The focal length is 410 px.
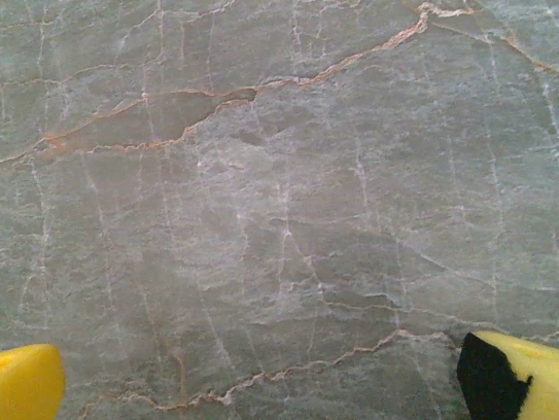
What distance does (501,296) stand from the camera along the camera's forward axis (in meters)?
0.10

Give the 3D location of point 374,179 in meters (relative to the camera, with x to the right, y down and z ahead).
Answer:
(0.026, -0.008, 0.113)

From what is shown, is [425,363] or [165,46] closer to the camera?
[425,363]

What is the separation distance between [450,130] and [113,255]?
10.4 cm

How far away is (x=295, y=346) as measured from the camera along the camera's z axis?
0.11 meters

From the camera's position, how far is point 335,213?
0.11 metres

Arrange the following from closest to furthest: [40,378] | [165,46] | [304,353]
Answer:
[40,378] → [304,353] → [165,46]

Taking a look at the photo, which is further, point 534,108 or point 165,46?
point 165,46

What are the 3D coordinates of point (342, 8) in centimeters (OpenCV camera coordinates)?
(1.9, -6.1, 12.3)

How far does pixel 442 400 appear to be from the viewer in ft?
0.33

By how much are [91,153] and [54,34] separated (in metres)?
0.05

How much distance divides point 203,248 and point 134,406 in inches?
1.91

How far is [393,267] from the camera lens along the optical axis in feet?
0.35

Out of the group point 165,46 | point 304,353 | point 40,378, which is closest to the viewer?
point 40,378

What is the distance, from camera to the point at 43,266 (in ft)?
0.41

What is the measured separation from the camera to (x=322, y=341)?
0.354 feet

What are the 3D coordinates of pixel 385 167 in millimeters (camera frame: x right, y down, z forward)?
(29, -12, 113)

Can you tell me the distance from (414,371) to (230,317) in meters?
0.05

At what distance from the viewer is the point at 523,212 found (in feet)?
0.35

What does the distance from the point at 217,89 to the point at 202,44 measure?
0.056ft

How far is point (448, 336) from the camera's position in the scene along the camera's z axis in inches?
4.08

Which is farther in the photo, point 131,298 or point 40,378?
point 131,298

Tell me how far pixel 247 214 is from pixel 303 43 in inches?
2.16
